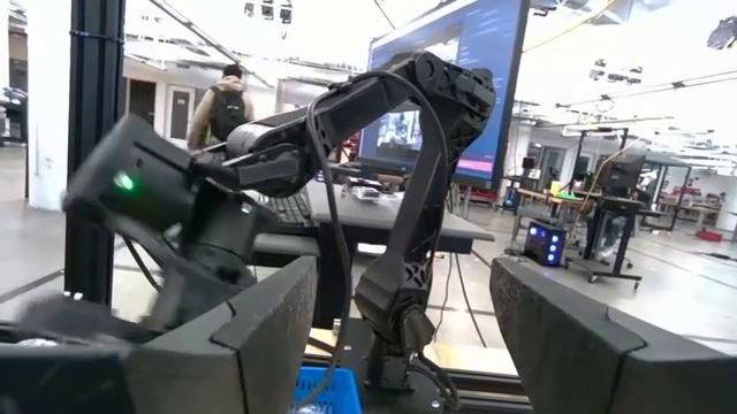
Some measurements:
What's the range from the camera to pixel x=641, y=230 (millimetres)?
5361
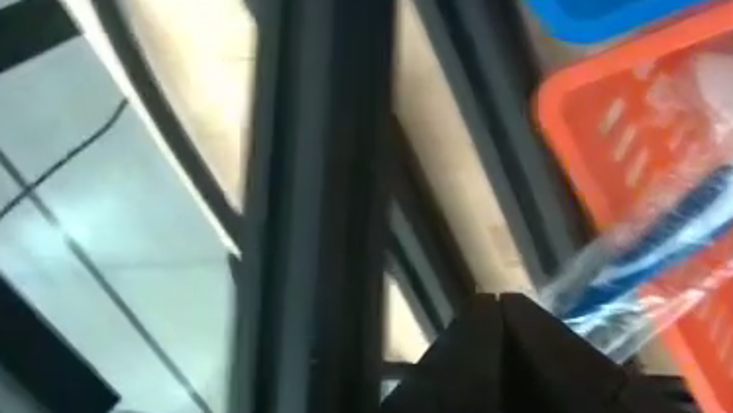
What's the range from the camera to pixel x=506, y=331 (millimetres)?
86
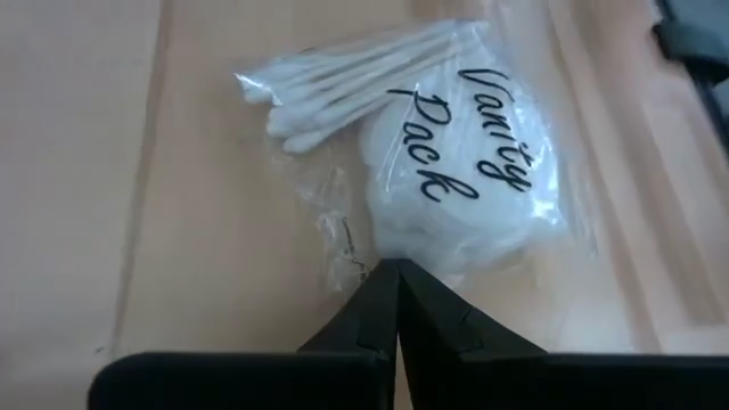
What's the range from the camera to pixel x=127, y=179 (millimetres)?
92
